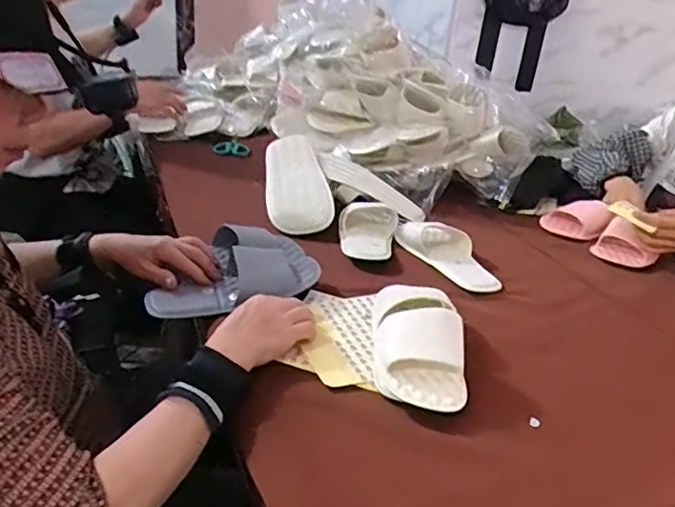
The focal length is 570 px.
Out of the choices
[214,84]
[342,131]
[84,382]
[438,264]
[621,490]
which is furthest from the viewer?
[214,84]

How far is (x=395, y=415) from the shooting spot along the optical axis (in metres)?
0.593

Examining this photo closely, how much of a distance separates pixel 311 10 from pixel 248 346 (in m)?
1.305

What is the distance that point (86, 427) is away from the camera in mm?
661

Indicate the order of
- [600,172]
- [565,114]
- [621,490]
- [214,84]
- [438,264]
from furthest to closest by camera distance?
[565,114], [214,84], [600,172], [438,264], [621,490]

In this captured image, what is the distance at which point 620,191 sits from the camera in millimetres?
1083

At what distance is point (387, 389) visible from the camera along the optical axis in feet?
2.009

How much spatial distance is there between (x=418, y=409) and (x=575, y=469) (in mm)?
167

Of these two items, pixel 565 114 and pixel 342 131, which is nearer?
pixel 342 131

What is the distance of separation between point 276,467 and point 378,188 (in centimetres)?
63.5

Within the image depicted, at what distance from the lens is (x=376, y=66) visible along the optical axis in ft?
4.236

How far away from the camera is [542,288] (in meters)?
0.872

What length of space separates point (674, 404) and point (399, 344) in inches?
13.53

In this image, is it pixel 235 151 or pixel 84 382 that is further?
pixel 235 151

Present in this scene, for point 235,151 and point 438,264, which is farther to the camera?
point 235,151

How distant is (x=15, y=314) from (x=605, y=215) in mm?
969

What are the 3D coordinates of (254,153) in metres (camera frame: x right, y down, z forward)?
(-0.190, -0.226, 1.285)

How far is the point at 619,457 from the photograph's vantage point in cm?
59.4

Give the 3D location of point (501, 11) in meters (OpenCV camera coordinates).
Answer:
(0.663, -0.980, 2.293)

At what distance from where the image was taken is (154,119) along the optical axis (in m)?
1.401

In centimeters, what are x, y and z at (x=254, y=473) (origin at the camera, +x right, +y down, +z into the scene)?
(-8.1, 21.4, 55.0)

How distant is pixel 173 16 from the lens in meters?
2.369

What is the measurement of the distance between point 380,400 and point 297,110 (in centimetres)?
89.7
